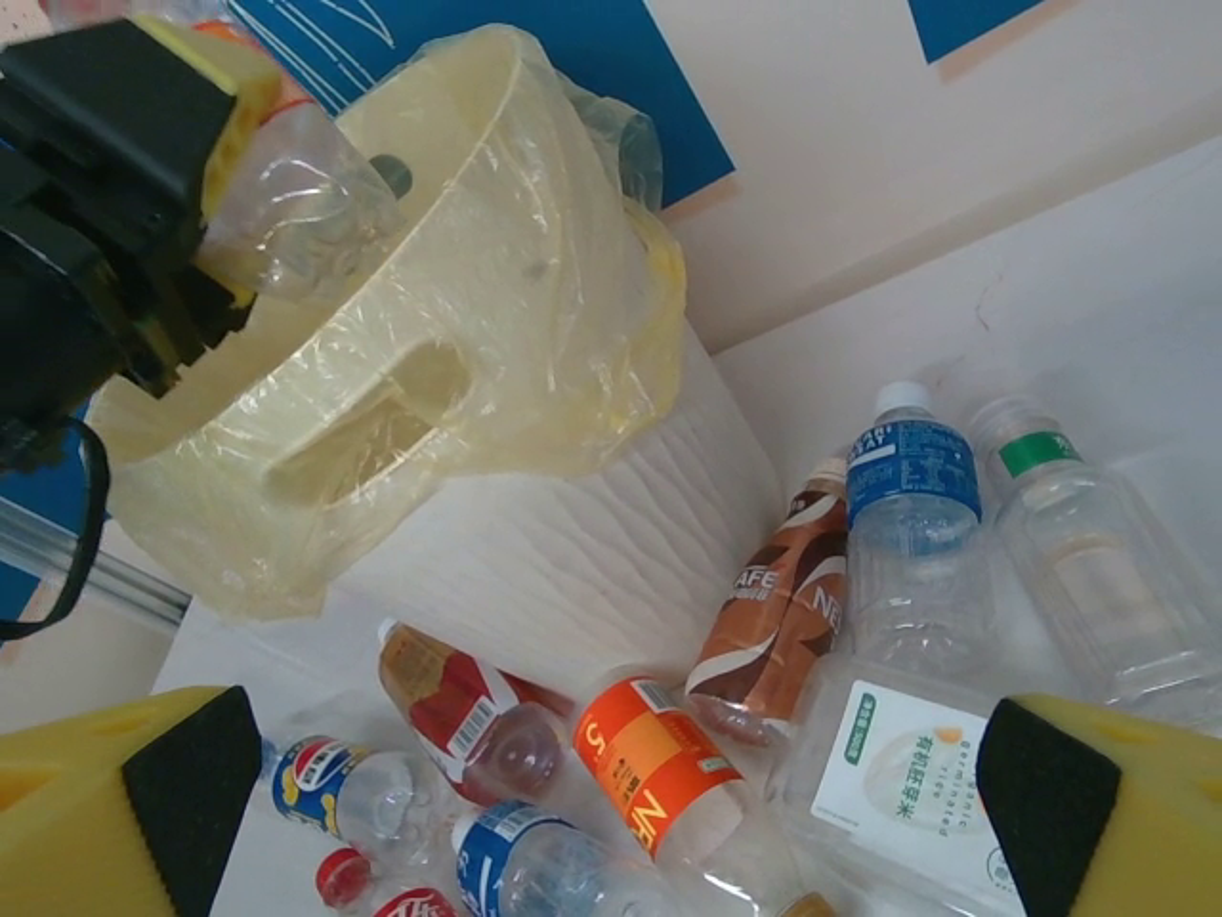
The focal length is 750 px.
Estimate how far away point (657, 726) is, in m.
0.368
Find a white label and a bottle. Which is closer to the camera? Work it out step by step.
White label: pixel (898, 788), depth ≈ 29.6 cm
Bottle: pixel (919, 562), depth ≈ 34.7 cm
Compare the depths: 29.6 < 34.7
Answer: white label
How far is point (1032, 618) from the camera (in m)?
0.353
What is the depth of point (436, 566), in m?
0.314
